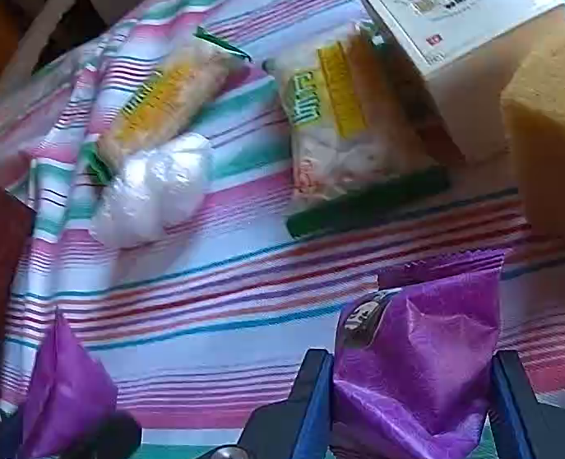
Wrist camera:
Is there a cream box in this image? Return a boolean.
true

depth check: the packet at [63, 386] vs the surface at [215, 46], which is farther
the surface at [215, 46]

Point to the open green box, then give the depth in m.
I can't answer that: there isn't an open green box in the photo.

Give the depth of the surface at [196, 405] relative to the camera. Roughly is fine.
around 0.19 m

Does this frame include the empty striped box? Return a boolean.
false

